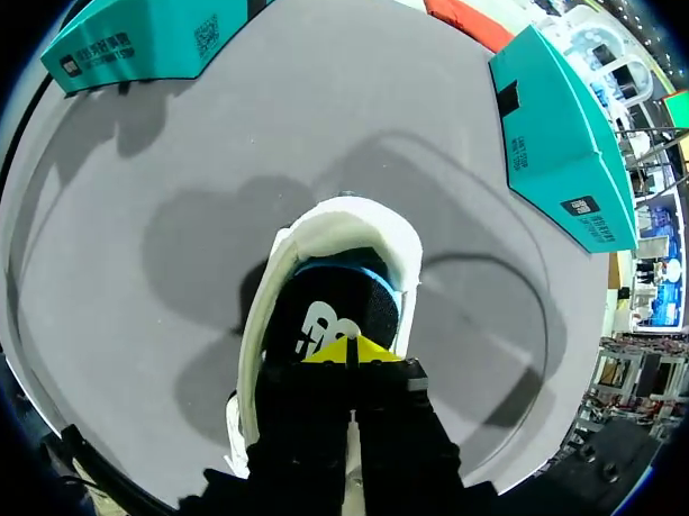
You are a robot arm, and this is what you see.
| greater camera distance (the dark insole near [337, 313], the spot at pixel [435, 186]) | The spot at pixel [435, 186] |
| greater camera distance (the spot at pixel [361, 344], the spot at pixel [538, 193]) | The spot at pixel [538, 193] |
| greater camera distance (the spot at pixel [481, 282], the spot at pixel [287, 225]) | The spot at pixel [481, 282] |
